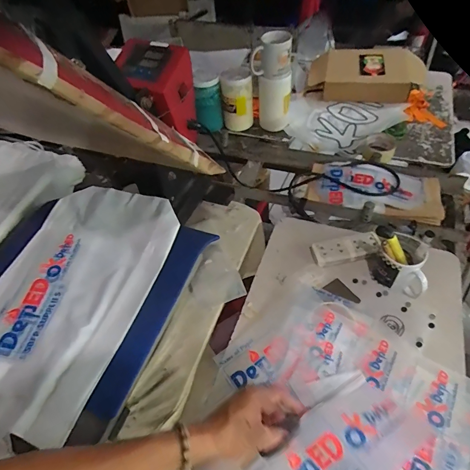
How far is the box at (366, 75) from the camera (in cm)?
109.5
